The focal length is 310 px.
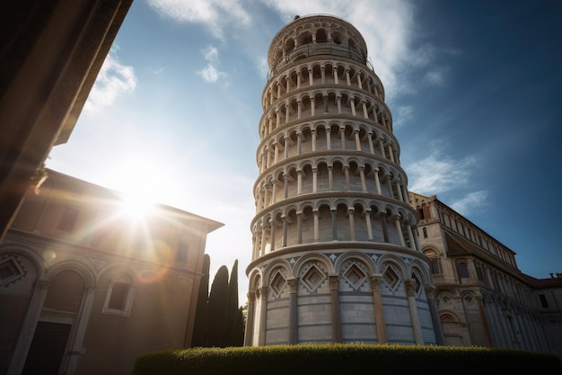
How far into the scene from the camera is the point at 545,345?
137ft

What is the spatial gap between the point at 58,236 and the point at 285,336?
1487cm

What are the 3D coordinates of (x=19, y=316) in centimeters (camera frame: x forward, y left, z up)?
(1636, 1395, -689)

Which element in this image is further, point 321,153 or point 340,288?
point 321,153

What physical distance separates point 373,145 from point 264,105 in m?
10.7

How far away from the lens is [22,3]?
206 centimetres

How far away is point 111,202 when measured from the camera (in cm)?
2173

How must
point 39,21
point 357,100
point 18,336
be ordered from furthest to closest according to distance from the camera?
point 357,100 > point 18,336 > point 39,21

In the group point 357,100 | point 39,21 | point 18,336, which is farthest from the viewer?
point 357,100

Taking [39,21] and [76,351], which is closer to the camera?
[39,21]

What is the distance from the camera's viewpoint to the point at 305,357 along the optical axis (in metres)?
11.0

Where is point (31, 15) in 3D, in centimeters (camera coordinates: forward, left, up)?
(217, 176, 121)

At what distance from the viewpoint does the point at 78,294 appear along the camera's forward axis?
18453mm

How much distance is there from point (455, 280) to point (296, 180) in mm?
21655

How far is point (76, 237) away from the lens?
19.4 metres

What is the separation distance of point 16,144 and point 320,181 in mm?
18695

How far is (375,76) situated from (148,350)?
26577 mm

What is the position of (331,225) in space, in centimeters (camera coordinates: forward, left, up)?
(1866, -308, -229)

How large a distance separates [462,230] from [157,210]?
38963 mm

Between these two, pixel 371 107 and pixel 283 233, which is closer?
pixel 283 233

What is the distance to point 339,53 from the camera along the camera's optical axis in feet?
87.9

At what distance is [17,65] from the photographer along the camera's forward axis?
2.12 m

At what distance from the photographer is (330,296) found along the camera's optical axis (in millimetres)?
16094
